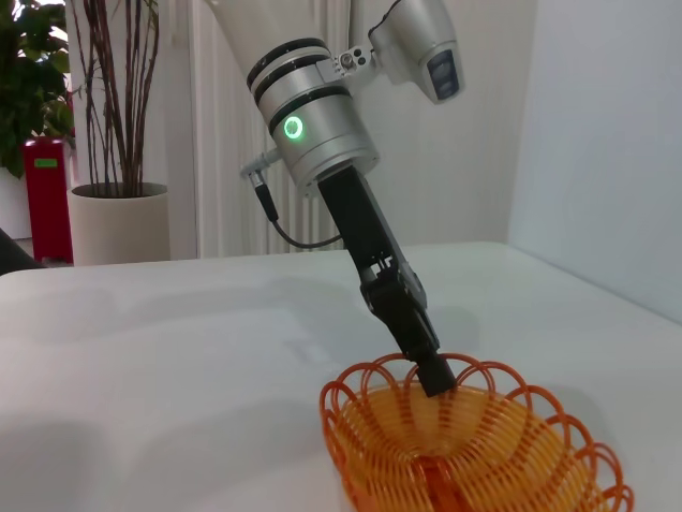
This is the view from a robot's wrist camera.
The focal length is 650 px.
In terms of distance to the camera, which is greater: pixel 635,280 or the potted plant at 116,219?
The potted plant at 116,219
Please report the distance between the lens and pixel 335,24.
~170.4 centimetres
Tell me how far into the scene pixel 561,471 sits, measured from the camera.
~30.4 centimetres
Quick one: depth of pixel 309,377?
~44.4 centimetres
Can you tell if pixel 169,251 is closer to the camera than pixel 28,328? True or false?
False
How far away from the viewer does pixel 120,130 sit?
~194.6 centimetres
